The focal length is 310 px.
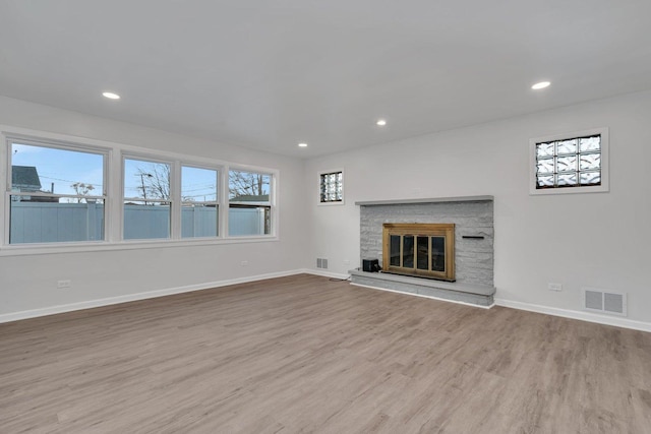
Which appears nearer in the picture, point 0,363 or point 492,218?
point 0,363

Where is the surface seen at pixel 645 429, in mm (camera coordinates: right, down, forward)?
(1956, 1300, 1871)

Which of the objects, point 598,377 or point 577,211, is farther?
point 577,211

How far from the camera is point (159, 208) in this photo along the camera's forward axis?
17.1 ft

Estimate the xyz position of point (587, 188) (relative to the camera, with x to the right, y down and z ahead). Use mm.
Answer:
(3338, -363, 3900)

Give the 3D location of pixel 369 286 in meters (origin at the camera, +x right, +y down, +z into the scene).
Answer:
(0.84, 1.31, 5.80)

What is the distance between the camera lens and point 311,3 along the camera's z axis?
213 cm

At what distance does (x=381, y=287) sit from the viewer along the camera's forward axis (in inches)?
222

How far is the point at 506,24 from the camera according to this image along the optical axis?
7.75 feet

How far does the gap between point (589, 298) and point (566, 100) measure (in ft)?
8.27

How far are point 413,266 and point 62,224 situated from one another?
5.48 metres

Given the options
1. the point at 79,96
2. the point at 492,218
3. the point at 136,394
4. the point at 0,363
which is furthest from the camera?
the point at 492,218

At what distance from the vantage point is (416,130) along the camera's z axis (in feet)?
16.9

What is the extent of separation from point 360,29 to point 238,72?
137 centimetres

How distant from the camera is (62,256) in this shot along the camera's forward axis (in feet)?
13.7

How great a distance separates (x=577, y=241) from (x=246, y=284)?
5.35 meters

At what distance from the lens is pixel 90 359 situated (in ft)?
9.11

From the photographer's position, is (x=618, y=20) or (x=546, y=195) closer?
(x=618, y=20)

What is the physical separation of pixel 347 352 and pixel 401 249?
3.13 metres

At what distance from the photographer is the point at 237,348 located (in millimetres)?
3033

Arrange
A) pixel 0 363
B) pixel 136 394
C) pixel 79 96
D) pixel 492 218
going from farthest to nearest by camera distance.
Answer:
pixel 492 218 → pixel 79 96 → pixel 0 363 → pixel 136 394

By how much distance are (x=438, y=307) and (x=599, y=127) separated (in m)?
3.08

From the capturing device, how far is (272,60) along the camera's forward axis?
289 centimetres
